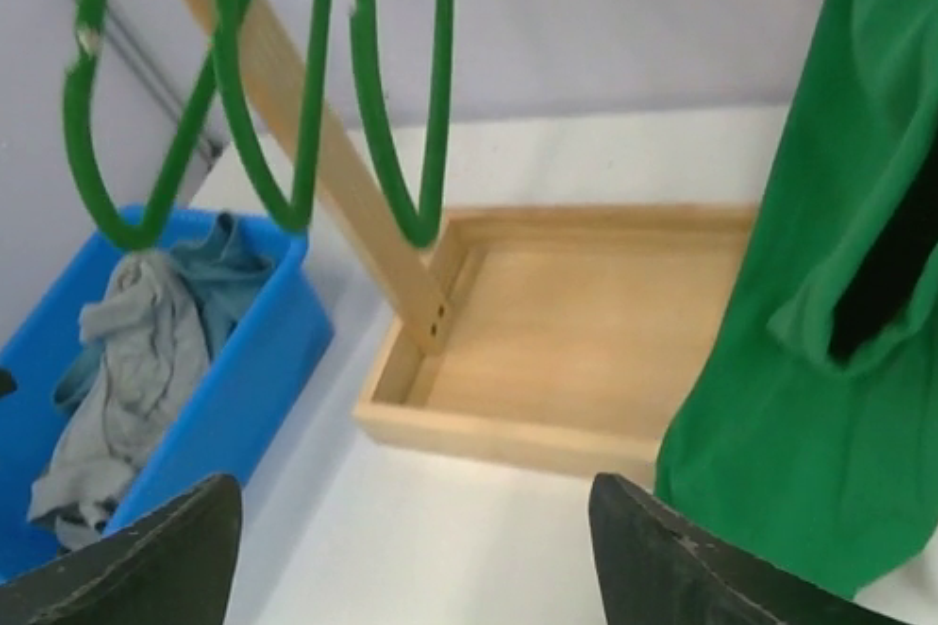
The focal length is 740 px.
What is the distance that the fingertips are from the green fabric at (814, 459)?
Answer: 0.34 m
